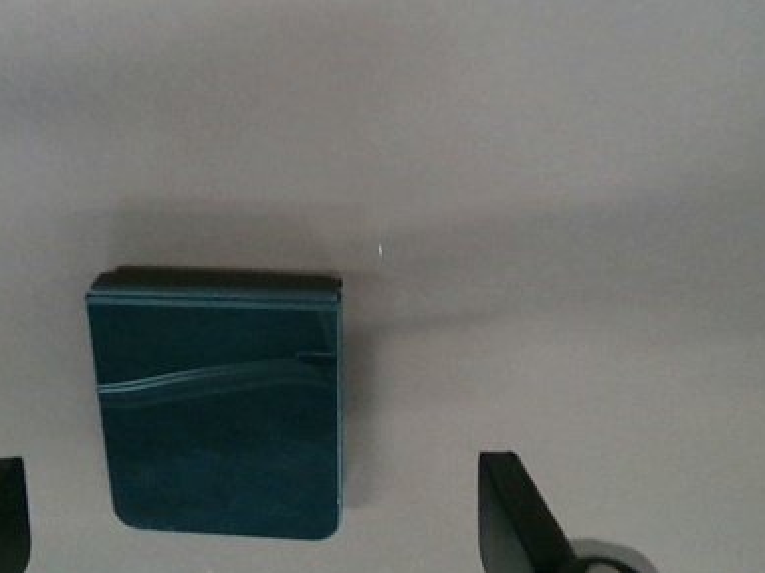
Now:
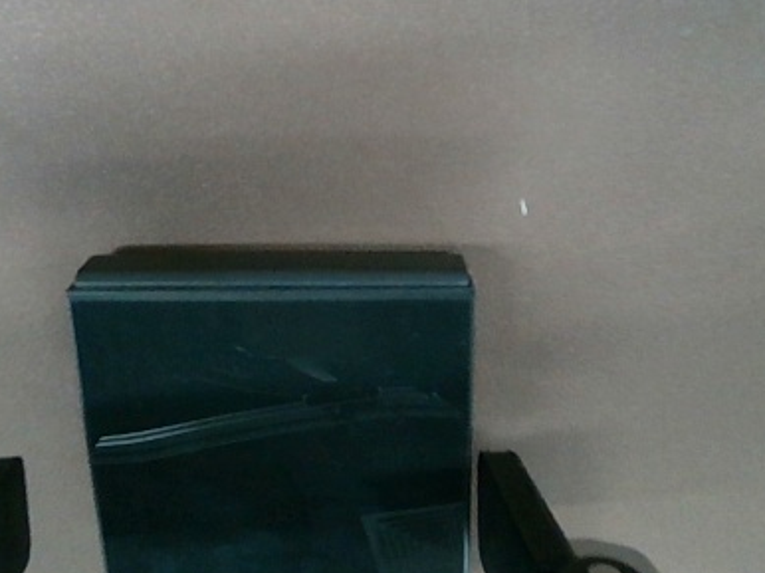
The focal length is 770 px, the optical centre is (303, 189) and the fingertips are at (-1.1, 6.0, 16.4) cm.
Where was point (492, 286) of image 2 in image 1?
[362, 298]
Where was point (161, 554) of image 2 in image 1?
[145, 464]
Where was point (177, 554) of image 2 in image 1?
[155, 464]
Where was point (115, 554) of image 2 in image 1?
[115, 463]
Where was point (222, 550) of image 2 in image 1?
[185, 463]
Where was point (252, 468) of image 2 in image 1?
[204, 411]
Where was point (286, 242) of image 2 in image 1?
[228, 267]
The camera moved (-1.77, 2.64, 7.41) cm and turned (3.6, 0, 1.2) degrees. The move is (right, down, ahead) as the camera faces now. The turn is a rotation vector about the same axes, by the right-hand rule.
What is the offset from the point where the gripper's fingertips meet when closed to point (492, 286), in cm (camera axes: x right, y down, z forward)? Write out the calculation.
Same point in image 1: (362, 298)
Lens distortion: small
Without the rotation = (362, 298) rotated by (-3.6, 0, -1.2) degrees = (365, 347)
Parallax in x = 365 - 492 = -127 px
Pixels from centre = 365 - 303 = 62 px
Depth = (focal length · move right - pixels from centre · move ahead) / parallax = (770 · (-1.77) - 62 · 7.41) / (-127) = (-1362.9 - 459.42) / (-127) = -1822.32 / (-127) = 14.3 cm
Right of the camera = (x - centre x) · depth / focal length = (492 - 303) · 14.3 / 770 = 3.5 cm
Down from the camera = (y - centre y) · depth / focal length = (286 - 189) · 14.3 / 770 = 1.8 cm
From the fingertips = (right, down, depth) - fingertips = (3.5, 1.8, 14.3) - (-1.1, 6.0, 16.4) = (4.6, -4.2, -2.1) cm
Is that point where the fingertips would close? no
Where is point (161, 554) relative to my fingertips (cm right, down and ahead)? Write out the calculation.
Same point in image 1: (145, 464)
Lens distortion: small
Without the rotation = (145, 464) rotated by (-3.6, 0, -1.2) degrees = (147, 523)
Parallax in y = 523 - 554 = -31 px
Pixels from centre = 523 - 189 = 334 px
Depth = (focal length · move down - pixels from centre · move ahead) / parallax = (770 · 2.64 - 334 · 7.41) / (-31) = (2032.8 - 2474.94) / (-31) = -442.14 / (-31) = 14.3 cm
Right of the camera = (x - centre x) · depth / focal length = (161 - 303) · 14.3 / 770 = -2.6 cm
Down from the camera = (y - centre y) · depth / focal length = (554 - 189) · 14.3 / 770 = 6.8 cm
From the fingertips = (right, down, depth) - fingertips = (-2.6, 6.8, 14.3) - (-1.1, 6.0, 16.4) = (-1.5, 0.8, -2.1) cm
Is that point where the fingertips would close? yes
